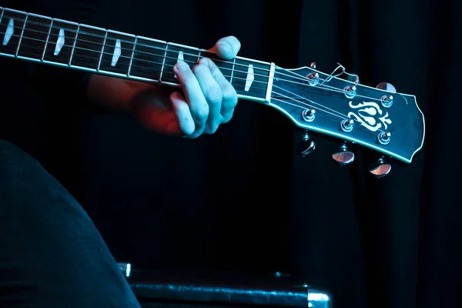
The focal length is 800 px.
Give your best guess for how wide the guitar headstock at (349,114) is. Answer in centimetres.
7.2 cm.
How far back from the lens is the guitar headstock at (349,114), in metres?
0.730 m.
